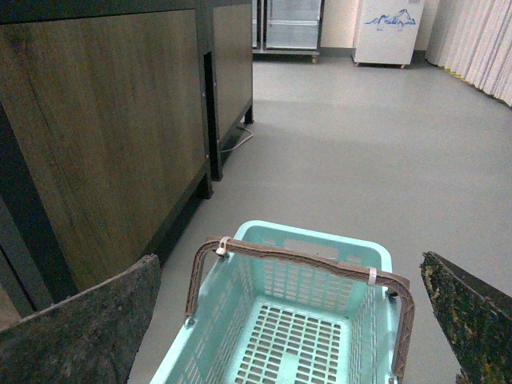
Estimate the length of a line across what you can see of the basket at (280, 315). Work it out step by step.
Real span ≈ 28.4 cm
Edges: (187, 302), (413, 302)
Span in pixels = 413 - 187 = 226 px
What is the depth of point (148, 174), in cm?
68.8
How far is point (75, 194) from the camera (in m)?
0.468
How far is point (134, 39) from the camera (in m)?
0.591
